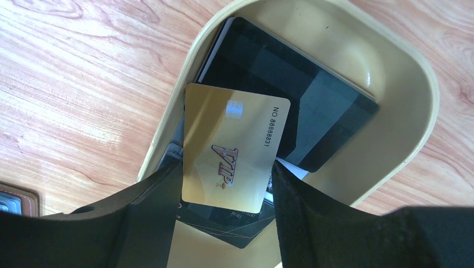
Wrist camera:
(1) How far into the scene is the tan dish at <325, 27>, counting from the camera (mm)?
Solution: 113
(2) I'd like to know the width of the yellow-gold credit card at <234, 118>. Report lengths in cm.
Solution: 5.0
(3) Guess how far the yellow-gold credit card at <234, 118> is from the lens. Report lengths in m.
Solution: 0.120
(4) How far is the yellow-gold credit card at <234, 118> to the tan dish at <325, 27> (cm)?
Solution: 6.1
